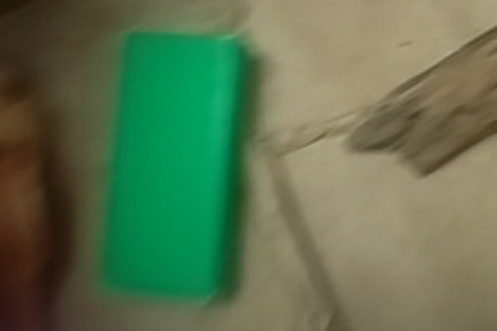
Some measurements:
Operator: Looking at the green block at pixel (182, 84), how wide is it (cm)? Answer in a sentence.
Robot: From the image, the width of the green block at pixel (182, 84) is estimated at 2.9 centimeters.
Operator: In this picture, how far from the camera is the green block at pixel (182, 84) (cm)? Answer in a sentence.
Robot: From the viewpoint of this photo, the green block at pixel (182, 84) is 16.2 centimeters away.
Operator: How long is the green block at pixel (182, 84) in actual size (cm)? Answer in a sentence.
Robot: The length of the green block at pixel (182, 84) is about 6.0 centimeters.
